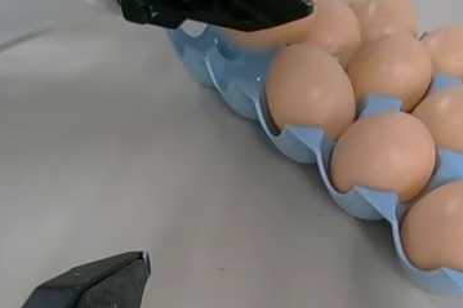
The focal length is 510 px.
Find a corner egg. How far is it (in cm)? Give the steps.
Position in the image: (308, 90)
Opposite edges: (266, 83), (353, 97)
Apparent span = √((353 − 266)² + (97 − 83)²) = 88 px
Real span ≈ 4.2 cm
Depth = focal length × real span ÷ apparent span = 510 × 4.2 ÷ 88 = 24.3 cm
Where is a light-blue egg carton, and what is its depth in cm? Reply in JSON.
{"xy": [227, 68], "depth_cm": 27.2}
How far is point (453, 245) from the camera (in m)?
0.195
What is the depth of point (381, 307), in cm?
20.1
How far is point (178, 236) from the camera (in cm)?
21.8
